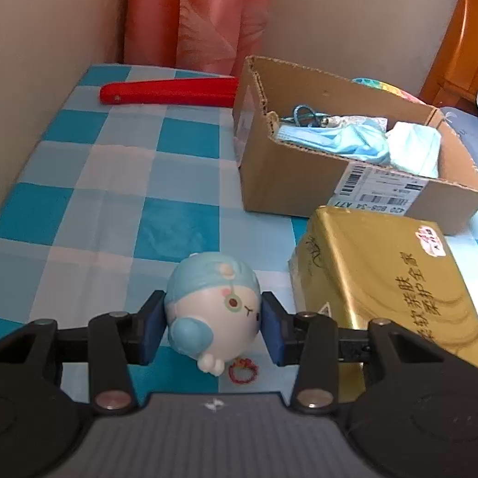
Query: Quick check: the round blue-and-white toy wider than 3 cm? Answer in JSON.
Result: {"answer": true}
